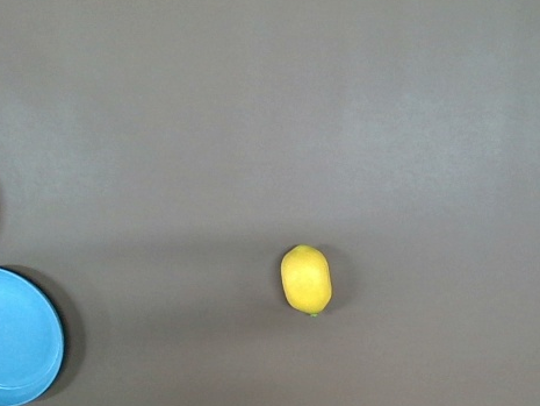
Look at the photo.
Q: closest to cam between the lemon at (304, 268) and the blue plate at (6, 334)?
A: the lemon
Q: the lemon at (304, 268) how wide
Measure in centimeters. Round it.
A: about 6 cm
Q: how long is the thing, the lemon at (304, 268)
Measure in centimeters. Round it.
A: about 9 cm
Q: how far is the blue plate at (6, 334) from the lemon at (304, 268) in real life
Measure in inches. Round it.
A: about 17 in
